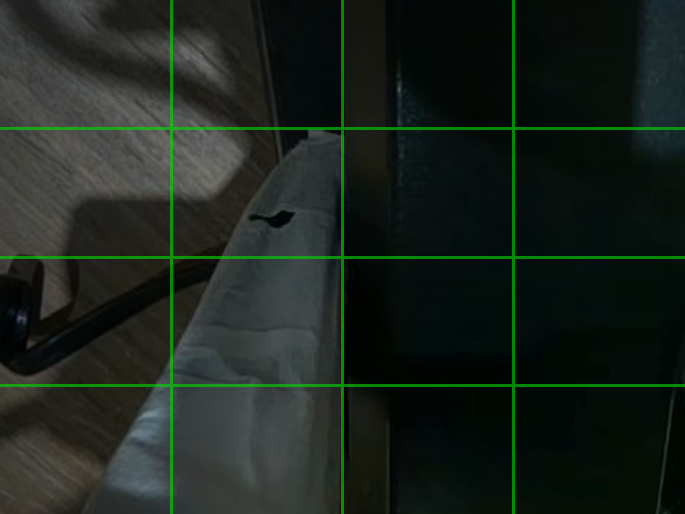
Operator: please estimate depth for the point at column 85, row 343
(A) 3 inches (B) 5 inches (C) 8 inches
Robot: (C) 8 inches
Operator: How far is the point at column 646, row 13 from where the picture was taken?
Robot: 4 inches
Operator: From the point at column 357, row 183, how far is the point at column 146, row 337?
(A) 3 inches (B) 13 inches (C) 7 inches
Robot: (A) 3 inches
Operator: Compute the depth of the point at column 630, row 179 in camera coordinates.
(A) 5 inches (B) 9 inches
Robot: (A) 5 inches
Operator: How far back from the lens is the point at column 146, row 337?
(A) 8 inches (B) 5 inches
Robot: (A) 8 inches
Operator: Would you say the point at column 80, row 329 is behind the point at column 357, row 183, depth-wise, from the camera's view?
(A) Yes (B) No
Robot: (A) Yes
